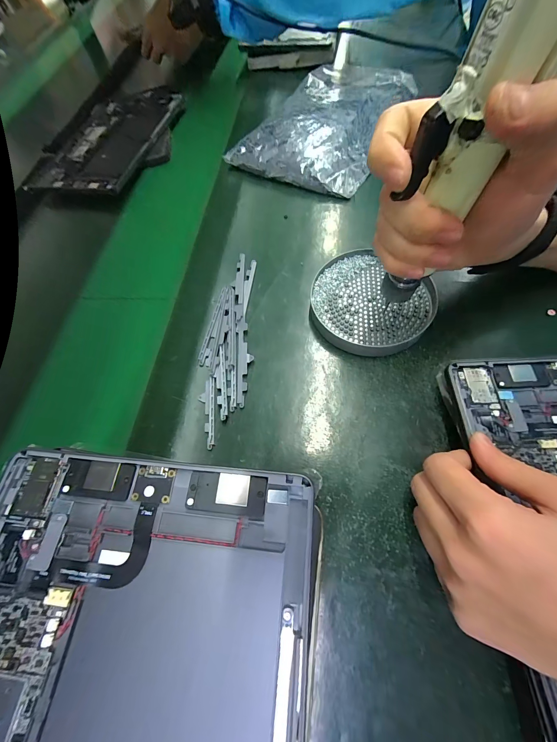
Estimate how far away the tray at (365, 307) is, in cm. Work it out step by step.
Edge pixels: (310, 302), (438, 302)
Real size ≈ 12.5 cm
Size in the image = 438 - 310 = 128 px
Focal length ≈ 280 px
Distance = focal length · real size / size in the image = 280 · 12.5 / 128 = 27.3 cm
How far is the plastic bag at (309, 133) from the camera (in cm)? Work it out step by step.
Edge pixels: (224, 161), (415, 83)
Real size ≈ 29.7 cm
Size in the image = √((415 - 224)² + (161 - 83)²) = 206 px
Distance = focal length · real size / size in the image = 280 · 29.7 / 206 = 40.4 cm
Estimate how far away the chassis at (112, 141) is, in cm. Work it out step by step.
Edge pixels: (51, 190), (166, 88)
Real size ≈ 25.7 cm
Size in the image = √((166 - 51)² + (190 - 88)²) = 154 px
Distance = focal length · real size / size in the image = 280 · 25.7 / 154 = 46.7 cm
